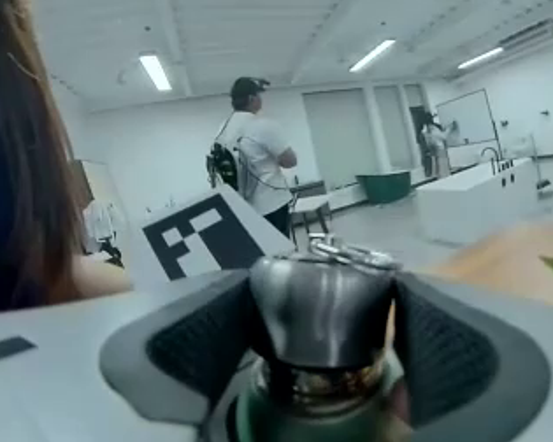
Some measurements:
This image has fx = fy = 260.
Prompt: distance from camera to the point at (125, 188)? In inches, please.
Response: 156.8 in.

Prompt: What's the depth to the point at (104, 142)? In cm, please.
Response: 383.3 cm.

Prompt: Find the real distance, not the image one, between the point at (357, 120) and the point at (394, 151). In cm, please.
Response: 91.9 cm.

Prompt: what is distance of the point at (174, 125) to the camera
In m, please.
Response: 3.953 m.

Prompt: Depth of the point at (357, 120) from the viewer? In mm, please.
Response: 4291 mm.

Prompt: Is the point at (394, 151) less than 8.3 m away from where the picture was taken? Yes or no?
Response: Yes.

